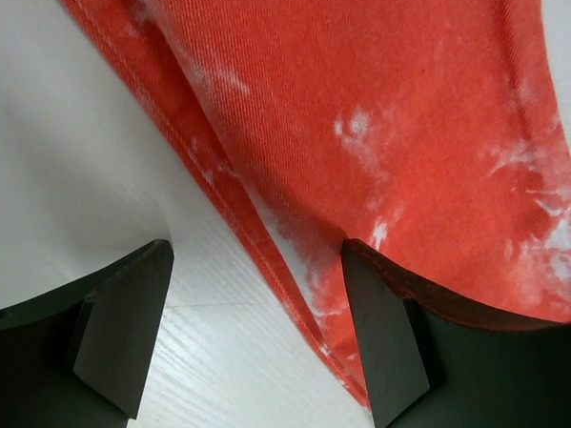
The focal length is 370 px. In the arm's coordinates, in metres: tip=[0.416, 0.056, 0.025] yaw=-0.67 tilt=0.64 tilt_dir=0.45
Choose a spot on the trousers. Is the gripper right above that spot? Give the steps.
Trousers: pixel (390, 113)
Spot straight below the gripper: (248, 237)
Offset right in the picture ≈ 0.060 m
Offset up in the picture ≈ 0.049 m
Picture right, in the arm's axes = (cos(yaw), sin(yaw)) = (cos(-0.67), sin(-0.67)) = (0.784, -0.621)
Picture up, in the arm's axes = (-sin(yaw), cos(yaw)) = (0.621, 0.784)
Move = offset right · picture right + offset up · picture up = 0.060 · (0.784, -0.621) + 0.049 · (0.621, 0.784) = (0.077, 0.001) m
New position = tip + move = (0.416, 0.056) + (0.077, 0.001) = (0.493, 0.057) m
Length of the move = √(0.077² + 0.001²) = 0.077 m
Lined up (within 0.02 m)? 0.077 ≥ 0.02, so no
